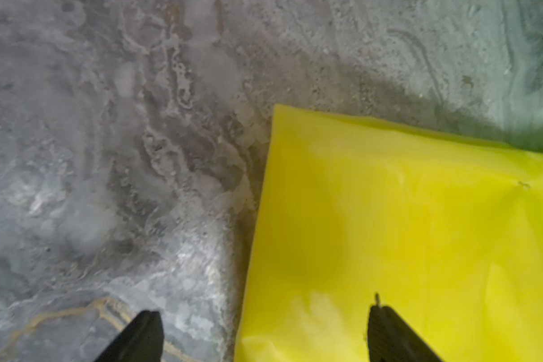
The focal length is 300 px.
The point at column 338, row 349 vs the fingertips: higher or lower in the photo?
Lower.
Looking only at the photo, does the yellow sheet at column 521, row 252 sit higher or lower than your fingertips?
Higher.
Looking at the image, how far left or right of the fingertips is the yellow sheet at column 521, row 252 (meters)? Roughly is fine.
0.14 to the right
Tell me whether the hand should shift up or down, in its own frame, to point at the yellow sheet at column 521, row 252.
down
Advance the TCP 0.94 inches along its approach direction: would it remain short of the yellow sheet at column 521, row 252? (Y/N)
Y.
